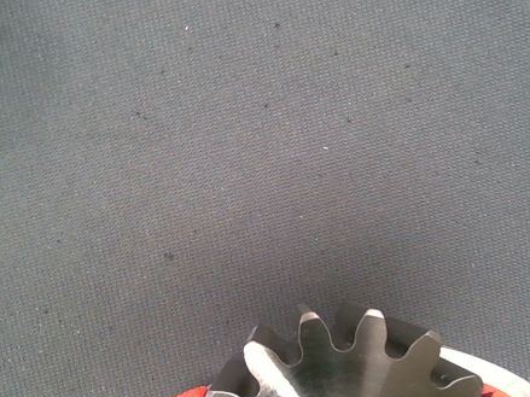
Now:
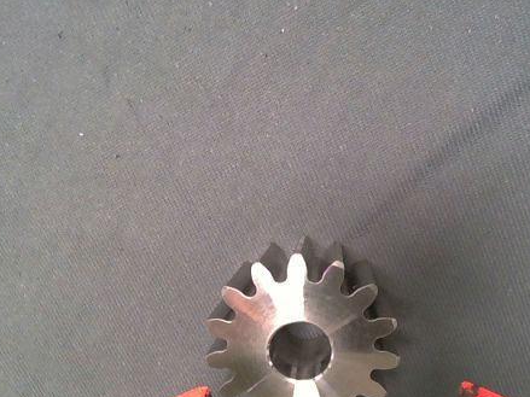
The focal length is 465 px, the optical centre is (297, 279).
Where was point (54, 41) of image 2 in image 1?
out of view
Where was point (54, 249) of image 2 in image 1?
out of view
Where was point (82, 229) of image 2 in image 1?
out of view
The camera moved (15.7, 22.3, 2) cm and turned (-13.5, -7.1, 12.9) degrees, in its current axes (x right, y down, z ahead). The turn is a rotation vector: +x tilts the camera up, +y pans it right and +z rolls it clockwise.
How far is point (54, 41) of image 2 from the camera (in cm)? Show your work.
In image 1: out of view, so can't triangulate
Depth ≈ 13.7 cm
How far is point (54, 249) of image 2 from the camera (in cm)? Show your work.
In image 1: out of view, so can't triangulate
Depth ≈ 15.3 cm
